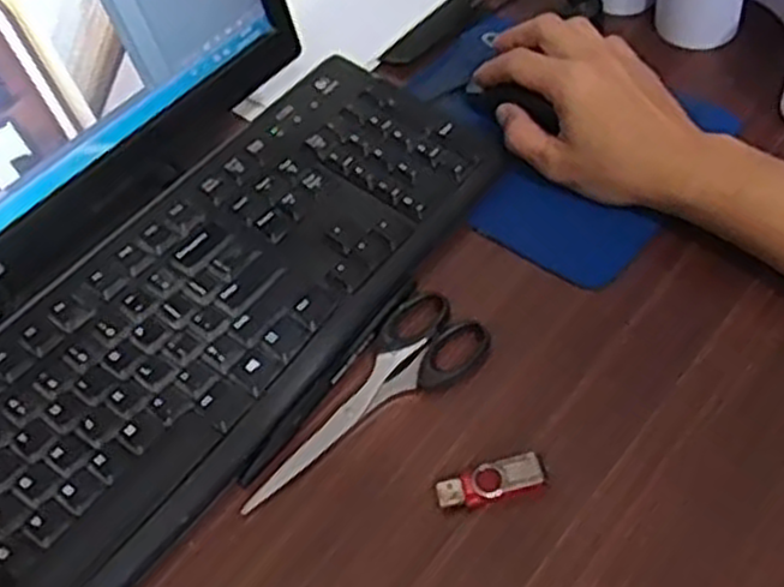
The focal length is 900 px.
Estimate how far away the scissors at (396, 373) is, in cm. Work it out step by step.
Opposite edges: (241, 512), (489, 335)
Real size across the line of sight ≈ 15.9 cm
Size in the image = sqrt((489 - 241)^2 + (512 - 335)^2) = 305 px
Depth = focal length * real size / size in the image = 900 * 15.9 / 305 = 46.9 cm
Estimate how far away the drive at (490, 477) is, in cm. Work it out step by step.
Opposite edges: (436, 502), (543, 464)
Real size across the line of sight ≈ 5.5 cm
Size in the image = sqrt((543 - 436)^2 + (502 - 464)^2) = 114 px
Depth = focal length * real size / size in the image = 900 * 5.5 / 114 = 43.4 cm
